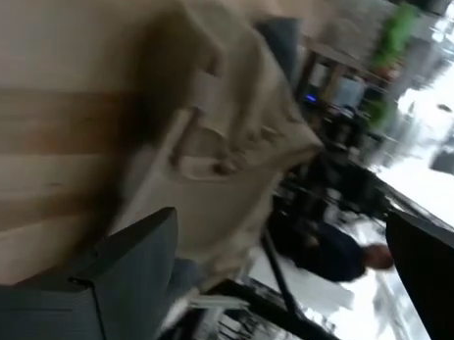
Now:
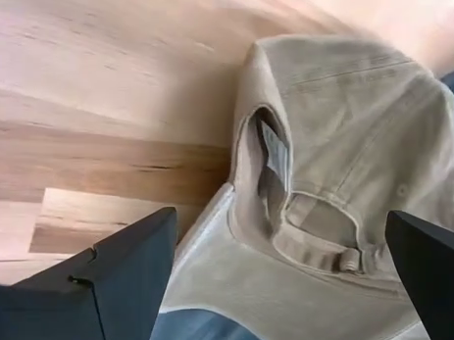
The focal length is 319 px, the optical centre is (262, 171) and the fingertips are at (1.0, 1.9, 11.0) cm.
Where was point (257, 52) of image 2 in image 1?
[192, 18]
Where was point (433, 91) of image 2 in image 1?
[254, 38]
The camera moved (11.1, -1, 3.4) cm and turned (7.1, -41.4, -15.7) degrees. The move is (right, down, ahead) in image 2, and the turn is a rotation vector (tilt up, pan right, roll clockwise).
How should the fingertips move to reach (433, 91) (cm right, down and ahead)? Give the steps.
Match in image 1: (254, 38)
Lens distortion: small
Without the rotation = (254, 38) rotated by (-7.1, 41.4, 15.7) degrees = (568, 89)
Shift in x = 568 - 433 = 135 px
Pixels from centre = 568 - 262 = 306 px
Depth = (focal length * move right - pixels from centre * move ahead) / shift = (319 * 11.1 - 306 * 3.4) / 135 = (3540.9 - 1040.4) / 135 = 2500.5 / 135 = 18.5 cm
Right of the camera = (x - centre x) * depth / focal length = (433 - 262) * 18.5 / 319 = 9.9 cm
Down from the camera = (y - centre y) * depth / focal length = (91 - 171) * 18.5 / 319 = -4.6 cm
Offset = (right, down, depth) - fingertips = (9.9, -4.6, 18.5) - (1.0, 1.9, 11.0) = (8.9, -6.5, 7.5) cm
If I closed now, would that point be between the fingertips? no
